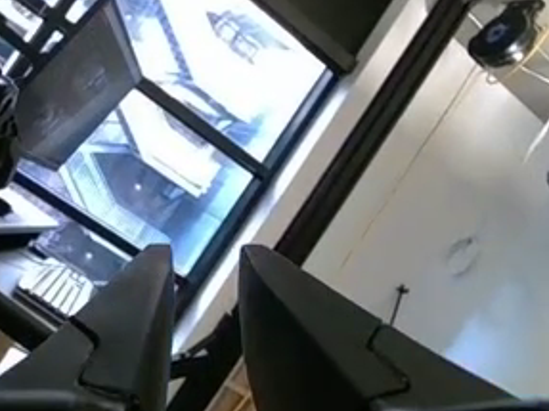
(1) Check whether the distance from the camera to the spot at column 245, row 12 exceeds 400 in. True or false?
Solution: false
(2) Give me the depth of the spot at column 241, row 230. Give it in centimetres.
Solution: 378.4 cm
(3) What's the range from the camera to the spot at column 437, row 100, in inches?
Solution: 144.7 in
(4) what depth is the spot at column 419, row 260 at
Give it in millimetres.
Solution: 3785 mm
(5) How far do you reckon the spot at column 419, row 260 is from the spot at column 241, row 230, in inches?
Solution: 40.0 in
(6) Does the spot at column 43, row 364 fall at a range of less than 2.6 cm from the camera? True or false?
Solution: false
